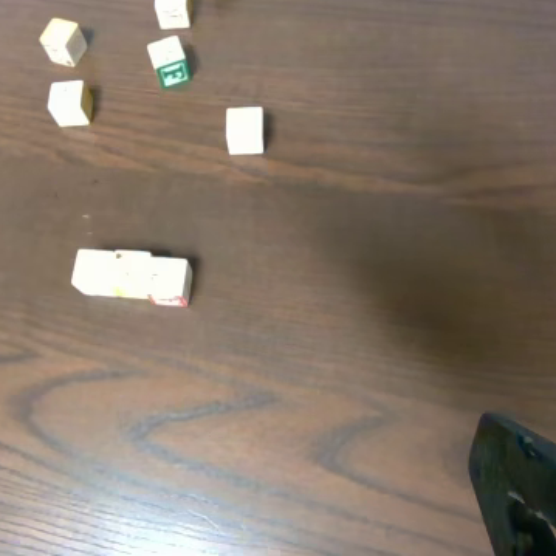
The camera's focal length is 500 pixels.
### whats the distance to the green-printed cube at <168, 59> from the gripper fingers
0.434 metres

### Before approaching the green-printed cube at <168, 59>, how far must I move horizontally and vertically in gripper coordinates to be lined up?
0.045 metres to the left, then 0.060 metres up

